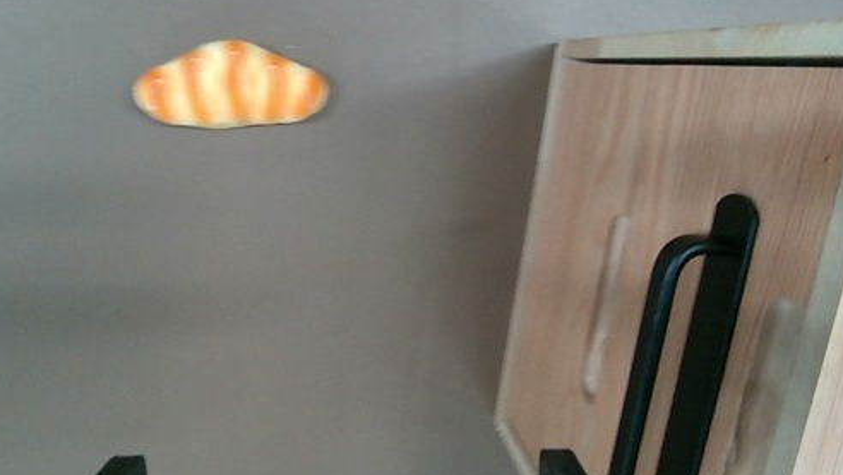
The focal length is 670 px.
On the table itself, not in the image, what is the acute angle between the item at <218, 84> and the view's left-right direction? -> 1°
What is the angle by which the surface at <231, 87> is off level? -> 8°
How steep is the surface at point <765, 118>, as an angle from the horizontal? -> 90°
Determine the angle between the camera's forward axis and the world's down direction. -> 18°
